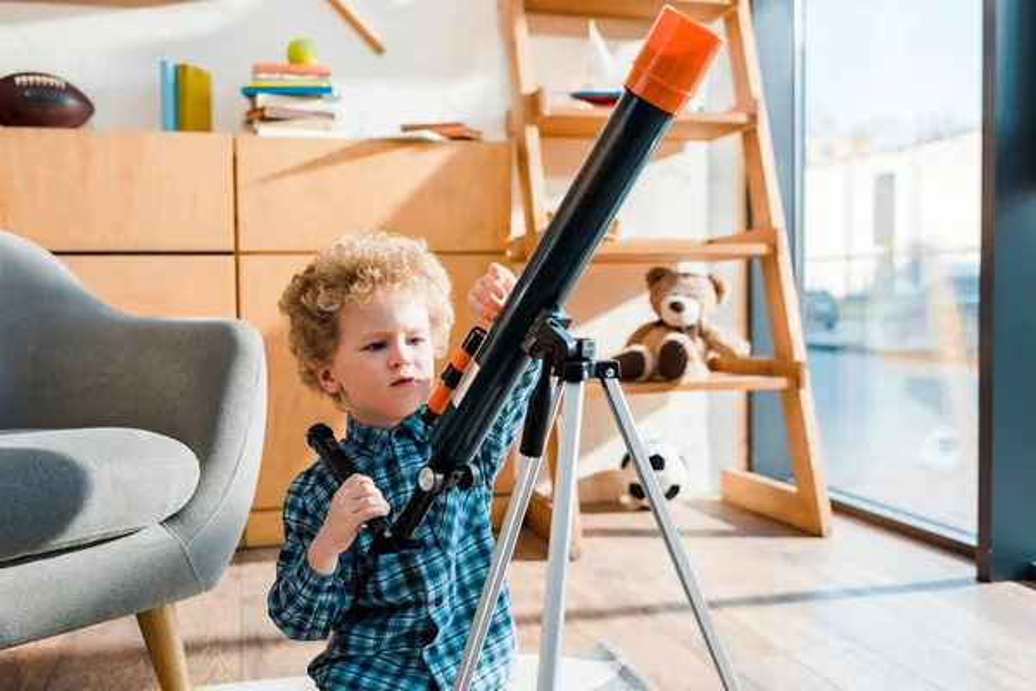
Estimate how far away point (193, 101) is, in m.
2.498
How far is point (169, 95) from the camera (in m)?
2.487
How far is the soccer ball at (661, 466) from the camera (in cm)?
270.1
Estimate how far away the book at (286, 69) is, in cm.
249.8
